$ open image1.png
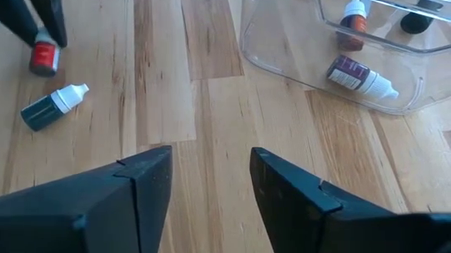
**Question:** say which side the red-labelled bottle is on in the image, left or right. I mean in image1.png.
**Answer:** left

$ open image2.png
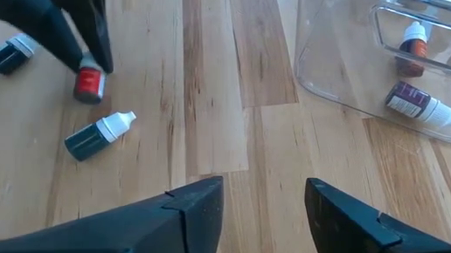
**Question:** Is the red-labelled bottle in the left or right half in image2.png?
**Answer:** left

